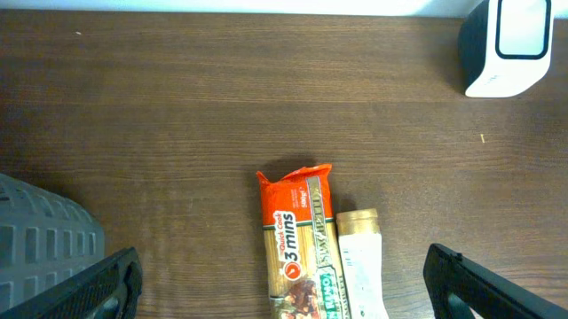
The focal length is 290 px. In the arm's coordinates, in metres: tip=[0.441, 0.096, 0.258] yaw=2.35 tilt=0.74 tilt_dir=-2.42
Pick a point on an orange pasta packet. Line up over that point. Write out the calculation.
Orange pasta packet: pixel (306, 283)
Spot straight below the gripper: (271, 248)
Error right in the image ~ 0.039 m
Error up in the image ~ -0.037 m
Image right, in the arm's axes = (cos(yaw), sin(yaw)) = (cos(2.35), sin(2.35)) = (-0.703, 0.711)
Image up, in the arm's axes = (-sin(yaw), cos(yaw)) = (-0.711, -0.703)
Move = error right * image right + error up * image up = 0.039 * (-0.703, 0.711) + (-0.037) * (-0.711, -0.703) = (-0.001, 0.054) m
Target = tip + move = (0.441, 0.096) + (-0.001, 0.054) = (0.440, 0.150) m
Length of the move = sqrt((-0.001)**2 + 0.054**2) = 0.054 m
Lined up already (within 0.02 m)? 0.054 >= 0.02, so no
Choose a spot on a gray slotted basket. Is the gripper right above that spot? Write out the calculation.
Gray slotted basket: pixel (51, 235)
Spot straight below the gripper: (271, 248)
Error right in the image ~ -0.180 m
Error up in the image ~ 0.009 m
Image right, in the arm's axes = (cos(yaw), sin(yaw)) = (cos(2.35), sin(2.35)) = (-0.703, 0.711)
Image up, in the arm's axes = (-sin(yaw), cos(yaw)) = (-0.711, -0.703)
Move = error right * image right + error up * image up = -0.180 * (-0.703, 0.711) + 0.009 * (-0.711, -0.703) = (0.120, -0.134) m
Target = tip + move = (0.441, 0.096) + (0.120, -0.134) = (0.561, -0.038) m
Length of the move = sqrt(0.120**2 + (-0.134)**2) = 0.180 m
Lined up (within 0.02 m)? 0.180 >= 0.02, so no
